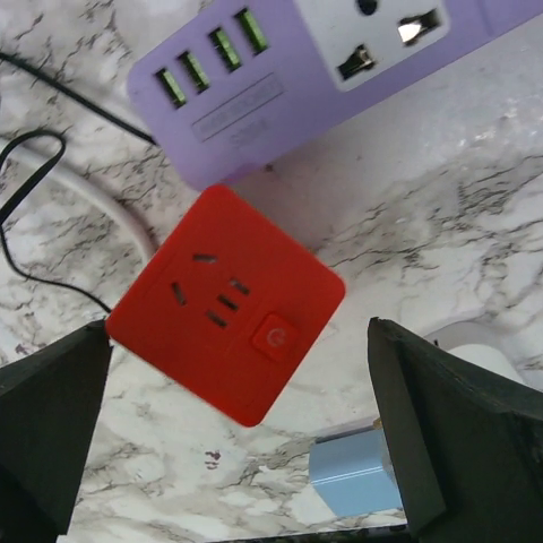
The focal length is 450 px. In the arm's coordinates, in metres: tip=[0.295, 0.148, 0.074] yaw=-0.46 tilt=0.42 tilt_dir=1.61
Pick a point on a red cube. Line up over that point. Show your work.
Red cube: at (227, 303)
Where the gripper would land: (241, 332)
Offset right in the picture ≈ -0.002 m
Offset up in the picture ≈ 0.013 m
Picture right, in the arm's axes = (cos(yaw), sin(yaw)) = (cos(-0.46), sin(-0.46)) = (0.896, -0.444)
Picture up, in the arm's axes = (-sin(yaw), cos(yaw)) = (0.444, 0.896)
Move = offset right * picture right + offset up * picture up = -0.002 * (0.896, -0.444) + 0.013 * (0.444, 0.896) = (0.004, 0.013) m
Goal = tip + move = (0.295, 0.148) + (0.004, 0.013) = (0.299, 0.161) m
Length of the move = sqrt(0.004^2 + 0.013^2) = 0.014 m
Lined up before the move (within 0.02 m)? 0.014 < 0.02, so yes
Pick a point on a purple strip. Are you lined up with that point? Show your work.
Purple strip: at (324, 68)
Where the gripper would land: (241, 332)
Offset right in the picture ≈ 0.021 m
Offset up in the picture ≈ 0.079 m
Picture right, in the arm's axes = (cos(yaw), sin(yaw)) = (cos(-0.46), sin(-0.46)) = (0.896, -0.444)
Picture up, in the arm's axes = (-sin(yaw), cos(yaw)) = (0.444, 0.896)
Move = offset right * picture right + offset up * picture up = 0.021 * (0.896, -0.444) + 0.079 * (0.444, 0.896) = (0.054, 0.061) m
Goal = tip + move = (0.295, 0.148) + (0.054, 0.061) = (0.349, 0.209) m
Length of the move = sqrt(0.054^2 + 0.061^2) = 0.081 m
Lined up (within 0.02 m)? 0.081 >= 0.02, so no
